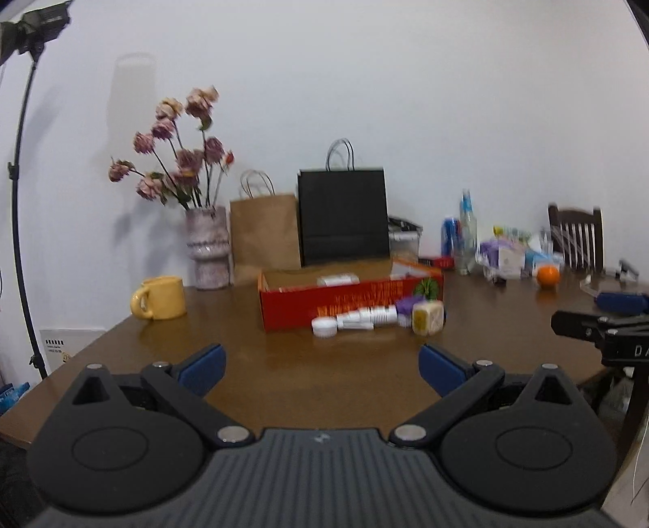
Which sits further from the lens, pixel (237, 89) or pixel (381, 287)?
pixel (237, 89)

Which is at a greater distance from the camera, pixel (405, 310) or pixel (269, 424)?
pixel (405, 310)

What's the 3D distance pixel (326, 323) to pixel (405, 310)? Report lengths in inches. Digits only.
5.0

